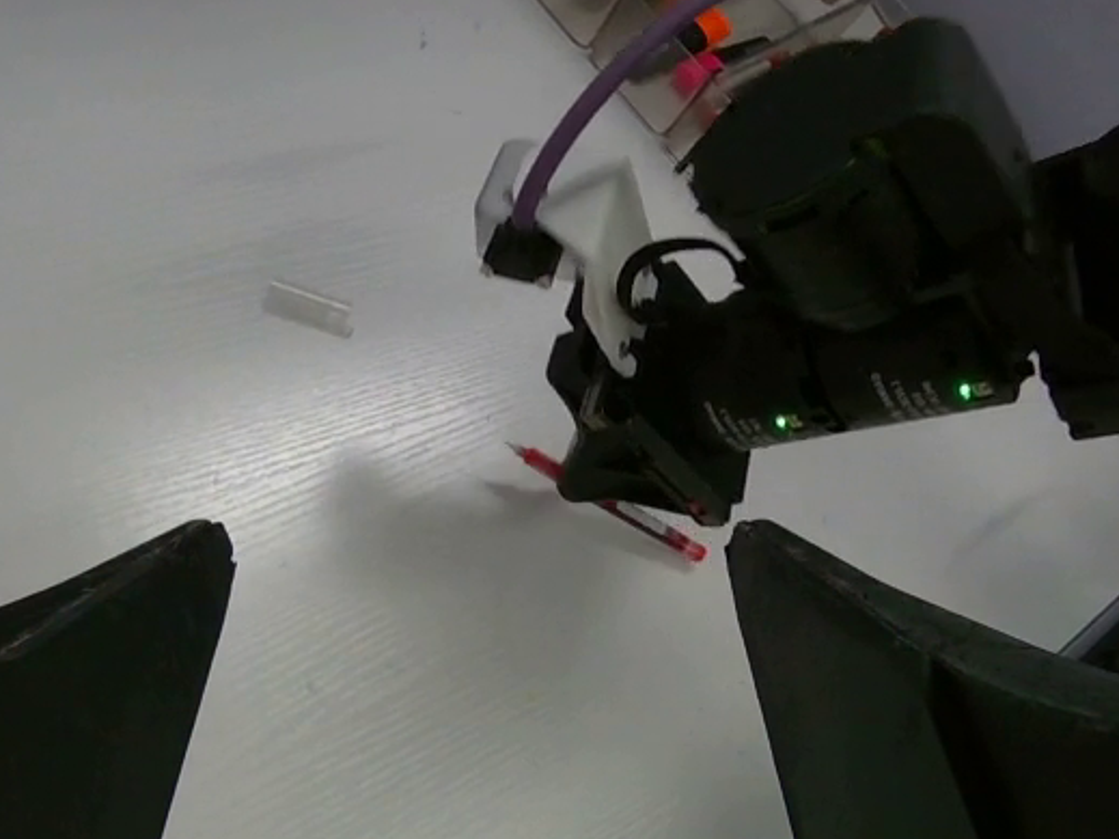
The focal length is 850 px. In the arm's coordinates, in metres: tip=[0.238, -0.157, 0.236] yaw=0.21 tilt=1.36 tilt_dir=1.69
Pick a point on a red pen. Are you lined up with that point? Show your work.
Red pen: pixel (535, 458)
Going straight down, the gripper lands at: (296, 714)
Gap right in the picture ≈ 0.102 m
Gap up in the picture ≈ 0.125 m
Picture right, in the arm's axes = (cos(yaw), sin(yaw)) = (cos(0.21), sin(0.21)) = (0.978, 0.208)
Picture up, in the arm's axes = (-sin(yaw), cos(yaw)) = (-0.208, 0.978)
Move = gap right * picture right + gap up * picture up = 0.102 * (0.978, 0.208) + 0.125 * (-0.208, 0.978) = (0.074, 0.143) m
New position = tip + move = (0.238, -0.157) + (0.074, 0.143) = (0.312, -0.014) m
Length of the move = sqrt(0.074^2 + 0.143^2) = 0.161 m
Lined up (within 0.02 m)? 0.161 >= 0.02, so no
